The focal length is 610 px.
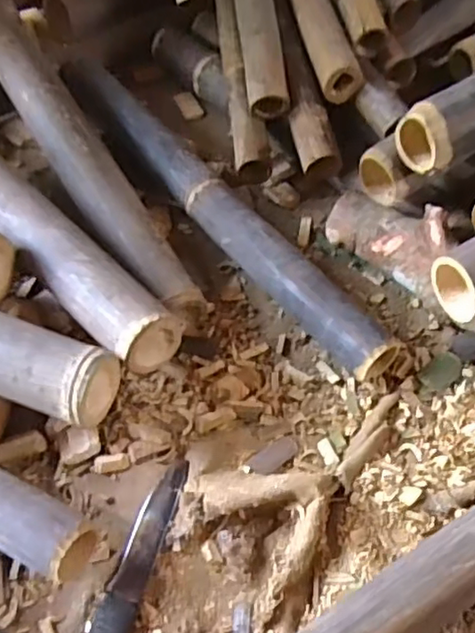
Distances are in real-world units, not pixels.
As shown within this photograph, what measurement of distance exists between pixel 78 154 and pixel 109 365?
0.312m

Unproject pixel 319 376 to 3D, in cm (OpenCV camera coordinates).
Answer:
(9.8, 7.3, 71.6)

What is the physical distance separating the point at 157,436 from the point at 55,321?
0.658ft

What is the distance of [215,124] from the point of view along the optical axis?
0.984 m

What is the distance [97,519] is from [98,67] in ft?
2.221

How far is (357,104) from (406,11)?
13.8 cm

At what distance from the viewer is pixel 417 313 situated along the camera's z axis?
757mm

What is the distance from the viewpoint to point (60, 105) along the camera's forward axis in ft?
2.850

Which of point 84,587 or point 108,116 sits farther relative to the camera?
point 108,116

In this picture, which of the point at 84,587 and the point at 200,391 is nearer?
the point at 84,587

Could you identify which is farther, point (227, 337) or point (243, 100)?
point (243, 100)

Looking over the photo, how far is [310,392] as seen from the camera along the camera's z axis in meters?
0.703

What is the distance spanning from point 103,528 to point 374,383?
33.8cm

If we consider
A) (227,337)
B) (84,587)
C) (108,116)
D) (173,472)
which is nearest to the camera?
(84,587)

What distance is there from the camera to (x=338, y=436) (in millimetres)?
665

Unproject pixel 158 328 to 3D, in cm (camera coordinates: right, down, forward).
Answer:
(-7.8, 1.7, 64.1)

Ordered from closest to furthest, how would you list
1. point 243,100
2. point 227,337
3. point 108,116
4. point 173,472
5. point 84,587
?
1. point 84,587
2. point 173,472
3. point 227,337
4. point 243,100
5. point 108,116

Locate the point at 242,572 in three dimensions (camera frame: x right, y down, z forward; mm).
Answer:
(4, 261, 591)

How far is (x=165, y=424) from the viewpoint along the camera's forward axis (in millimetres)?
699

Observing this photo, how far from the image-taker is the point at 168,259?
2.492ft

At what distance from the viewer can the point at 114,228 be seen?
76.9 cm

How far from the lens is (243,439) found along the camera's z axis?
67.2cm

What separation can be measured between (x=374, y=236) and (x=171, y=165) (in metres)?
0.282
